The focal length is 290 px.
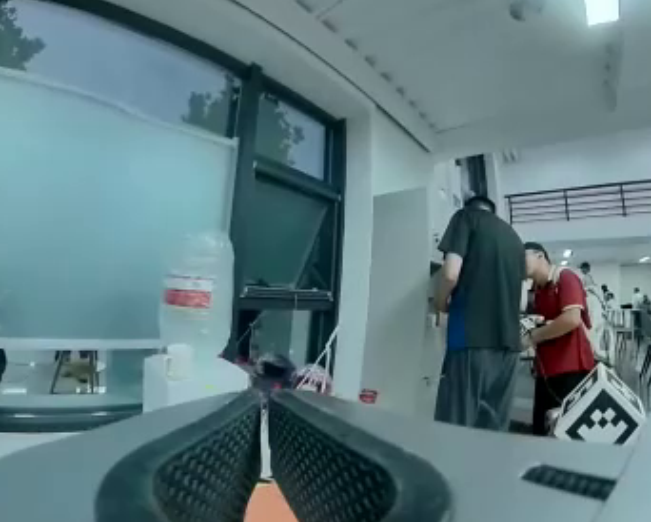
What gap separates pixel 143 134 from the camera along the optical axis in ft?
3.952

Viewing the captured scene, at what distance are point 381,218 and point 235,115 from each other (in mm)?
1216

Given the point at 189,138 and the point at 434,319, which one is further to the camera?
the point at 434,319

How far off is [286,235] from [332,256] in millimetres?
424

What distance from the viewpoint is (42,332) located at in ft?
2.802

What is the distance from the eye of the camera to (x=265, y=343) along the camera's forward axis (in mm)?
2220

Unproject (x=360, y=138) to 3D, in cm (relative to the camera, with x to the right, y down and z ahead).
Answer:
(30.8, -98.4, 226.5)

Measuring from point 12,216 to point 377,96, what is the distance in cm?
256.4

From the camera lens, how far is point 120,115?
1104mm

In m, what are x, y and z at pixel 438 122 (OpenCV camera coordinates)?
(1.228, -1.417, 2.874)

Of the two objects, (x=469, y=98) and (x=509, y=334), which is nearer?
(x=509, y=334)

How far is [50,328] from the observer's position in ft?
2.888

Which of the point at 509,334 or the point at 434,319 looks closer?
the point at 509,334

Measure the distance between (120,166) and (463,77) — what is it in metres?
2.620

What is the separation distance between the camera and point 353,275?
2160 millimetres

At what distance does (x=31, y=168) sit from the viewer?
799mm

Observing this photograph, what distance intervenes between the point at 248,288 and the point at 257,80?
1.365 m

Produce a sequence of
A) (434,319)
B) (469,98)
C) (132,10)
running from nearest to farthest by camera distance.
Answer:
(132,10), (434,319), (469,98)

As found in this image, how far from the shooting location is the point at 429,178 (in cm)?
312.6

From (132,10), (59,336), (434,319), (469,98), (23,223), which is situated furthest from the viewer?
(469,98)

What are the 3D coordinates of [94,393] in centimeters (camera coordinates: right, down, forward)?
(-113.3, 69.9, 108.3)

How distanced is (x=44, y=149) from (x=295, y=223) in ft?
5.205

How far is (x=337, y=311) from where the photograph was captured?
2.197 meters
